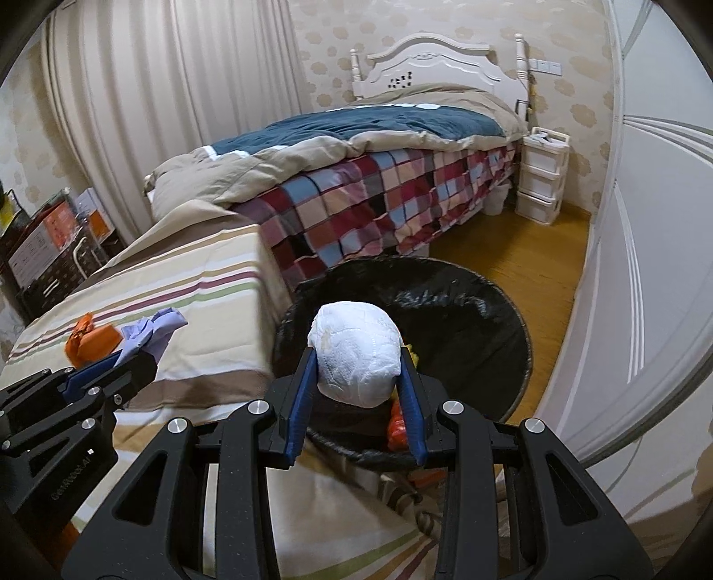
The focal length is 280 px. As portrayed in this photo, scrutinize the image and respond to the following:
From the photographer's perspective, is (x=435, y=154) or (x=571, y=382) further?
(x=435, y=154)

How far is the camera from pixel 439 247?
1.36 m

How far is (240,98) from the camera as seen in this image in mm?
1672

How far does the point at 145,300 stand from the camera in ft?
0.86

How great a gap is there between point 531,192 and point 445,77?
1077mm

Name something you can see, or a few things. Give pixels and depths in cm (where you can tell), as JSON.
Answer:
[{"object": "white wardrobe door", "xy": [660, 268]}, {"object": "checked quilt", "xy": [379, 196], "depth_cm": 71.2}, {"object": "black-lined trash bin", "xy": [468, 321], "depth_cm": 32.6}, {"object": "white paper wad", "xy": [357, 353], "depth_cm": 10.8}, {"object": "cart", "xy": [49, 241]}]

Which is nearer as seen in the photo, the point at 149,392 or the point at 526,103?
the point at 149,392

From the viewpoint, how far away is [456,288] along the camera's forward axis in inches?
13.48

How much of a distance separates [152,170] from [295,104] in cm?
136.5

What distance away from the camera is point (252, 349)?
19.2cm

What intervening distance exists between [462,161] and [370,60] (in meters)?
1.81

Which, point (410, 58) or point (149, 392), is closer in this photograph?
point (149, 392)

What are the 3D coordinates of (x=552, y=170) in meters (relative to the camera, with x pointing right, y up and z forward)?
(1.149, 0.691, 1.207)

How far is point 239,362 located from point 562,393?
2.139 ft

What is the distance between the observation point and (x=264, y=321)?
0.767 feet

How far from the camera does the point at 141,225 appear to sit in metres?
1.52

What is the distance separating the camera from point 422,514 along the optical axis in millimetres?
458

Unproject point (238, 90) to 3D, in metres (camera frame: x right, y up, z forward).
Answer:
(-0.946, 1.571, 1.621)
